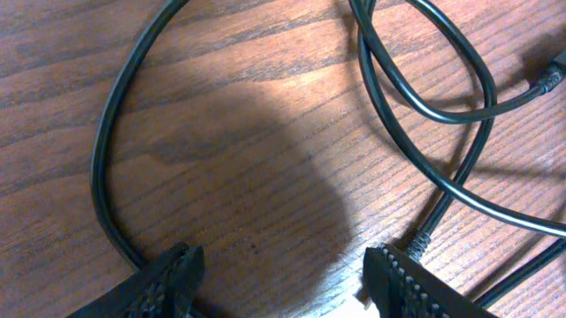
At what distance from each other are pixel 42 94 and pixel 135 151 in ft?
0.111

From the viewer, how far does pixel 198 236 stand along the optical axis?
3.91 inches

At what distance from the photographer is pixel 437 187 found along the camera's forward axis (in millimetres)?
118

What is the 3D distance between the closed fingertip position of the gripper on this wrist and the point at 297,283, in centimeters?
1.6

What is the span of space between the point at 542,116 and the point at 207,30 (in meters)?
0.151

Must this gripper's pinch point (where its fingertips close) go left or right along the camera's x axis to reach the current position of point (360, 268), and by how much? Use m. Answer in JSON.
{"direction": "right", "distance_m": 0.030}

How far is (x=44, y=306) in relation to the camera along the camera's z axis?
0.090m

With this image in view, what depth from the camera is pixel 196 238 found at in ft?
0.325

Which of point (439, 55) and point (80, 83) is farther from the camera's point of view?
point (439, 55)

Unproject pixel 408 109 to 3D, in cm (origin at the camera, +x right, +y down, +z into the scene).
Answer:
(5.0, -2.1, 11.8)

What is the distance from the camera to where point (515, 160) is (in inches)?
4.98

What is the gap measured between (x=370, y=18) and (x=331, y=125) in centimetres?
4.7

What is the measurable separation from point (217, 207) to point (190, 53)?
0.055 m

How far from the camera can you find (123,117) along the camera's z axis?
0.097 meters

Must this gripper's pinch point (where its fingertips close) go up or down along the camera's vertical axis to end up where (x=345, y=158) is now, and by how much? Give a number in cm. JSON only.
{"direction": "up", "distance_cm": 3.4}

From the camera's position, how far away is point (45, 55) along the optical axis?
0.305 ft

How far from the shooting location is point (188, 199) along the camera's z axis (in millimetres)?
99

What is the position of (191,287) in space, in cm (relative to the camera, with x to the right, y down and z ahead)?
(-3.1, 4.2, 9.4)

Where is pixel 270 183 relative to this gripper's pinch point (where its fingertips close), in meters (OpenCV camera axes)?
(-0.004, -0.025, 0.010)

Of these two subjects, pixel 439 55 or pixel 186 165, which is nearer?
pixel 186 165

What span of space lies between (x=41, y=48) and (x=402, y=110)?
131 mm

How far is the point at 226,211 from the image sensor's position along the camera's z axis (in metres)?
0.102

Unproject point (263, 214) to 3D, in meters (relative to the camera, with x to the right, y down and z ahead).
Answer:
(-0.008, 0.020, 0.104)

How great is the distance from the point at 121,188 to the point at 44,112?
0.034 m
